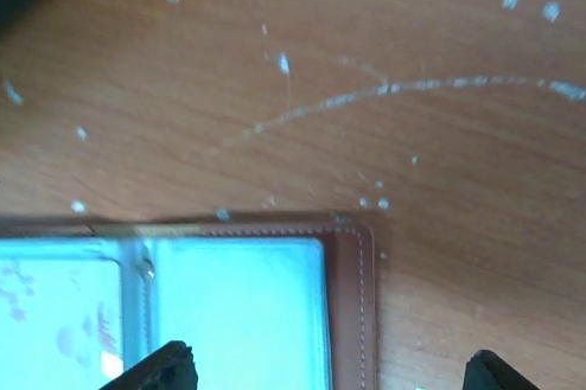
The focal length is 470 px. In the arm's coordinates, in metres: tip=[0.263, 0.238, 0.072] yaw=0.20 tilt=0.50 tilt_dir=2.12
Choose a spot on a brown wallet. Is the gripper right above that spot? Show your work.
Brown wallet: at (346, 242)
Where the gripper would land: (368, 303)
Error right in the picture ≈ -0.007 m
Error up in the picture ≈ 0.021 m
Picture right, in the arm's axes = (cos(yaw), sin(yaw)) = (cos(0.20), sin(0.20)) = (0.980, 0.199)
Picture up, in the arm's axes = (-sin(yaw), cos(yaw)) = (-0.199, 0.980)
Move = error right × picture right + error up × picture up = -0.007 × (0.980, 0.199) + 0.021 × (-0.199, 0.980) = (-0.011, 0.019) m
New position = tip + move = (0.263, 0.238) + (-0.011, 0.019) = (0.252, 0.257) m
Length of the move = √((-0.011)² + 0.019²) = 0.022 m
Lined up (within 0.02 m)? 0.022 ≥ 0.02, so no
